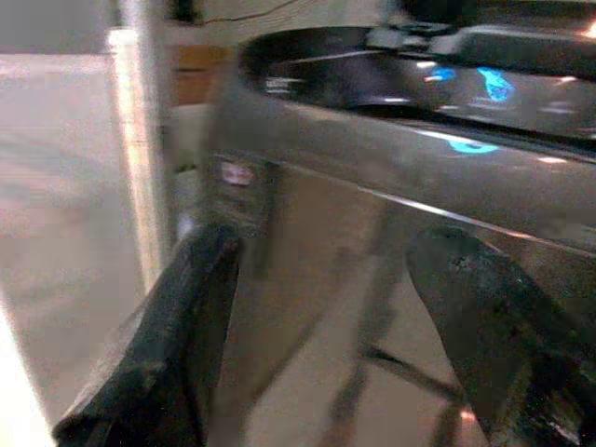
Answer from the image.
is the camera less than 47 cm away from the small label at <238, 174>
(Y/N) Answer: Y
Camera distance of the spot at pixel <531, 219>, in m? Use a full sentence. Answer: In camera coordinates, the spot at pixel <531, 219> has a depth of 0.212 m.
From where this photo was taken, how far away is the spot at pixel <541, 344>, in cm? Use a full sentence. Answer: The distance between the lens and the spot at pixel <541, 344> is 5.8 cm.
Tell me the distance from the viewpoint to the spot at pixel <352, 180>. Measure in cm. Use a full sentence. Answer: From the viewpoint of this photo, the spot at pixel <352, 180> is 27.1 cm away.
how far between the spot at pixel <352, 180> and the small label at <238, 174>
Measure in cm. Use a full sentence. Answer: The straight-line distance between the spot at pixel <352, 180> and the small label at <238, 174> is 9.9 cm.
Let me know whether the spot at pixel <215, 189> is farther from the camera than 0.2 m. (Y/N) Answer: Y
